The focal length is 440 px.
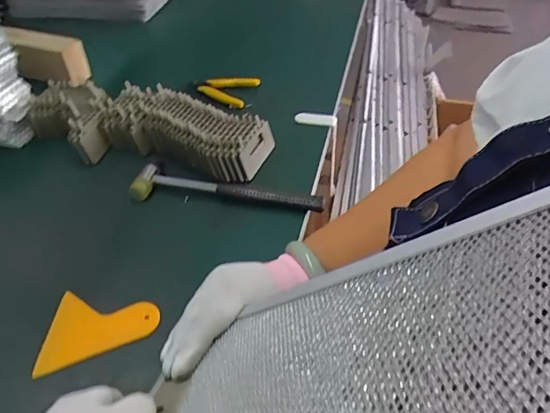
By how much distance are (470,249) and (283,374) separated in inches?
5.97

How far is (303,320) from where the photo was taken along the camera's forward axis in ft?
0.926

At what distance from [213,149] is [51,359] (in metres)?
0.282

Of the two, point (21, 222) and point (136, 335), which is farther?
point (21, 222)

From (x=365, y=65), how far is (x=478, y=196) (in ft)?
2.825

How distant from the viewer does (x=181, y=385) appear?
33.9 centimetres

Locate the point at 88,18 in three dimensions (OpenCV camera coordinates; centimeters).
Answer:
(-40.7, -41.2, 95.8)

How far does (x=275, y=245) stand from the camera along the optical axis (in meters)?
0.544

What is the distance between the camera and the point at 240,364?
313mm

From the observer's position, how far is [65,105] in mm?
606

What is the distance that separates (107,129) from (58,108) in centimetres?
9.8

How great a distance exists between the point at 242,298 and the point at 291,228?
192mm

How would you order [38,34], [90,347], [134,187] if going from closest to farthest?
[90,347] < [134,187] < [38,34]

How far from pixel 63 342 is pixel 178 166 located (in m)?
0.261

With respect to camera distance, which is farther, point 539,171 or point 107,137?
point 107,137

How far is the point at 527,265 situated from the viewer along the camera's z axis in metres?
0.165

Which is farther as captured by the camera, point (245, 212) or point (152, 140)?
point (152, 140)

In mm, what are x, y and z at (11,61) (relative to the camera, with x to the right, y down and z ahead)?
(-357, -196, 593)

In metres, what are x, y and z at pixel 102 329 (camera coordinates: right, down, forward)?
(-0.159, 0.114, 0.405)

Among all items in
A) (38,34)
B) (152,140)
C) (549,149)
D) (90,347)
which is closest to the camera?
(549,149)

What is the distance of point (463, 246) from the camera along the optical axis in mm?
200

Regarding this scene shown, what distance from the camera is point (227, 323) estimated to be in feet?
1.110

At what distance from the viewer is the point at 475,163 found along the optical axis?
0.230 metres
